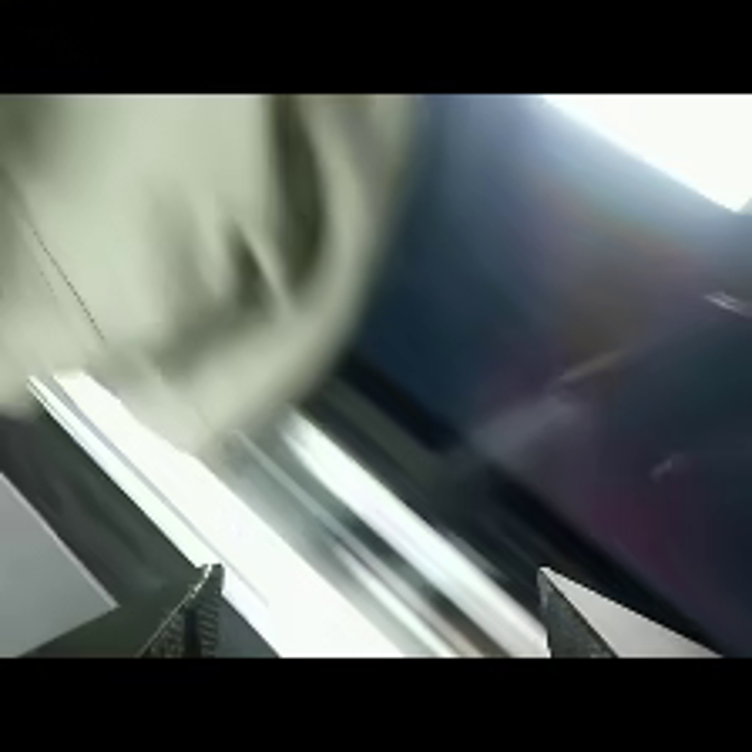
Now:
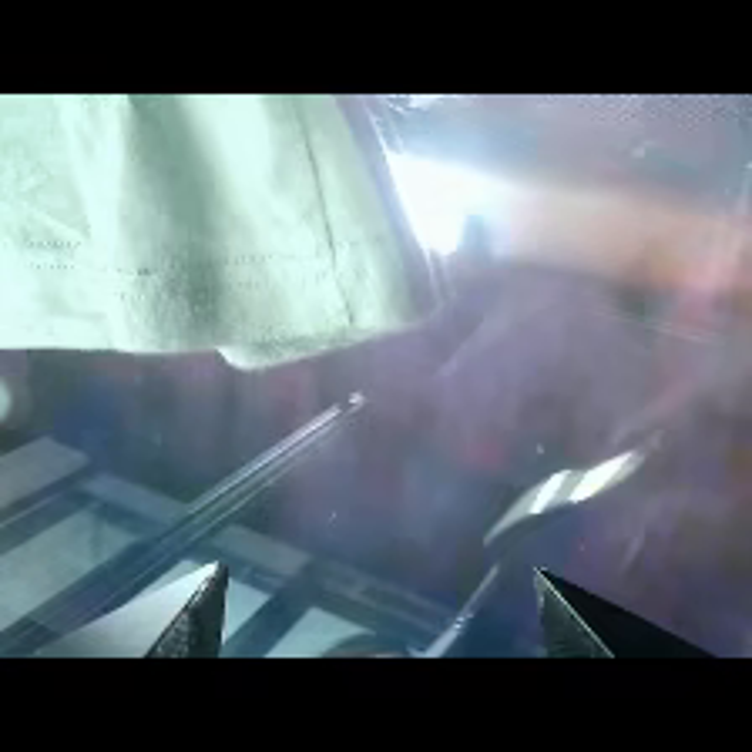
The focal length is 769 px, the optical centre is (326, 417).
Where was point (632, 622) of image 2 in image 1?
on the gripper
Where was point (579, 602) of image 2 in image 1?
on the gripper
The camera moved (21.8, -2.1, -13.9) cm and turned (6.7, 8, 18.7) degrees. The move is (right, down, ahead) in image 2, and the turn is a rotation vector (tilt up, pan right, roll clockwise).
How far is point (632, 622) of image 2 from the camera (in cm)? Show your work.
Match in image 1: it moves with the camera, so can't triangulate
Depth by eye: about 15.3 cm
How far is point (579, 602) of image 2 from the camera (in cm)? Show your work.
Match in image 1: it moves with the camera, so can't triangulate
Depth by eye: about 16.6 cm
